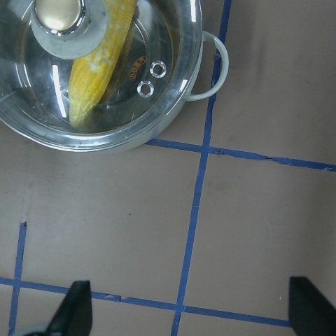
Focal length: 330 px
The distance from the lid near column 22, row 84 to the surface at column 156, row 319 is 0.38 m.
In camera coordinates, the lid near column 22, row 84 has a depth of 0.39 m.
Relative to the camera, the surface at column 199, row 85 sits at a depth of 0.46 m.
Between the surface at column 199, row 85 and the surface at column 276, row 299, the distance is 0.33 m.
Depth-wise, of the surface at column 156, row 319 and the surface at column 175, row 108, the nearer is the surface at column 175, row 108.
